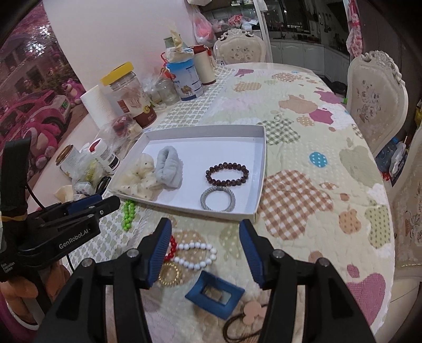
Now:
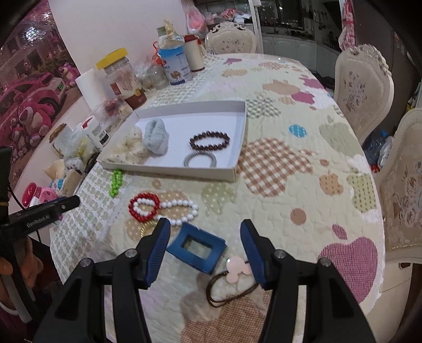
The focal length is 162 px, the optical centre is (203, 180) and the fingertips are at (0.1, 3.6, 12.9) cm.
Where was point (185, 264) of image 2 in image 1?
[205, 311]
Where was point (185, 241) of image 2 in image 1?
[204, 288]
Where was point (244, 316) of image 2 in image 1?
out of view
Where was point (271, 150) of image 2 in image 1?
[291, 185]
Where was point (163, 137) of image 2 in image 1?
[176, 169]
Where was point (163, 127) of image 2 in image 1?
[176, 156]
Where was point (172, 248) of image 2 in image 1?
[191, 294]
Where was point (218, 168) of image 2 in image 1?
[238, 212]
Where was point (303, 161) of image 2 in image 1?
[324, 197]
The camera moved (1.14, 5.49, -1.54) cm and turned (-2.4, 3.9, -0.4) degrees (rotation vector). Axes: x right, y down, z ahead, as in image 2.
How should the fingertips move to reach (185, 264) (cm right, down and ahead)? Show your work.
Same point in image 1: (205, 311)
Lens distortion: too large to triangulate
Estimated depth ~ 20.0 cm
Right of the camera ~ -2.4 cm
Down from the camera ~ 11.5 cm
From the fingertips = (right, down, depth) - fingertips = (-2.4, 11.5, 20.0) - (0.1, 3.6, 12.9) = (-2.5, 7.9, 7.1) cm
Would the fingertips close on that exact spot? no
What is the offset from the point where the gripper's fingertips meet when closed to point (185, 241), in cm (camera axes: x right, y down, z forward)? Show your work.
Same point in image 1: (204, 288)
Lens distortion: too large to triangulate
Estimated depth ~ 20.1 cm
Right of the camera ~ -2.4 cm
Down from the camera ~ 8.0 cm
From the fingertips = (right, down, depth) - fingertips = (-2.4, 8.0, 20.1) - (0.1, 3.6, 12.9) = (-2.5, 4.4, 7.2) cm
Would the fingertips close on that exact spot? no
